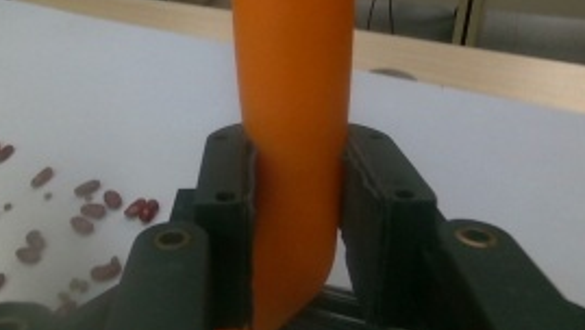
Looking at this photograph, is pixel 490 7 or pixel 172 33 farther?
pixel 490 7

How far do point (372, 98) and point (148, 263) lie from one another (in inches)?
11.66

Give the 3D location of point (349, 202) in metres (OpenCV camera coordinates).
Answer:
(0.011, 0.007, 0.096)

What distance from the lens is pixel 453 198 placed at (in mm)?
267

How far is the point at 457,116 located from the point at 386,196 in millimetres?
265

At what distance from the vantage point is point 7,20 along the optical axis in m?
0.505

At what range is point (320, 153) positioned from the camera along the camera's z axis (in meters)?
0.093

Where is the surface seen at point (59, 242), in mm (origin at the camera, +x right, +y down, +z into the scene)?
(-130, 43, 256)

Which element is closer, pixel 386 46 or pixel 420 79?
pixel 420 79

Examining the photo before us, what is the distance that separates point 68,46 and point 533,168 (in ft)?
1.344

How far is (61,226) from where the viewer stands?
26.4cm

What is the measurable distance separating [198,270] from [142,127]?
29.1 centimetres

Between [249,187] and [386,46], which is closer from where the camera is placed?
[249,187]

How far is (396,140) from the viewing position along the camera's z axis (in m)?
0.307

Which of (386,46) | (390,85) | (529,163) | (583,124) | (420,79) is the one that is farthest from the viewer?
(386,46)

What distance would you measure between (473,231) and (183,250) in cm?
4.3

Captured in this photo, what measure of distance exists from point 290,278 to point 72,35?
447 mm

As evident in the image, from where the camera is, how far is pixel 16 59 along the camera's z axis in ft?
1.409

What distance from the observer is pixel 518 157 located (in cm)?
28.8

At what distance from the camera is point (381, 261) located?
0.255ft

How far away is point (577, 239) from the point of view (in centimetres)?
24.3

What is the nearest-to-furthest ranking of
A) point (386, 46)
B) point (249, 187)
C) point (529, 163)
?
point (249, 187) < point (529, 163) < point (386, 46)

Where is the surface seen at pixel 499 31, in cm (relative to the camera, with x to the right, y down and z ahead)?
(63.4, -41.5, 148.9)
